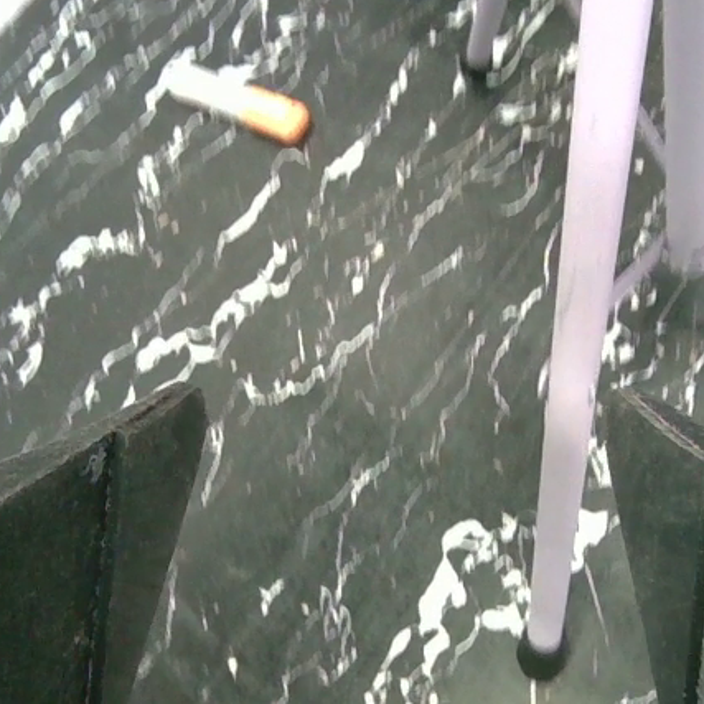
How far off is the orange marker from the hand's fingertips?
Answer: 33.8 cm, roughly.
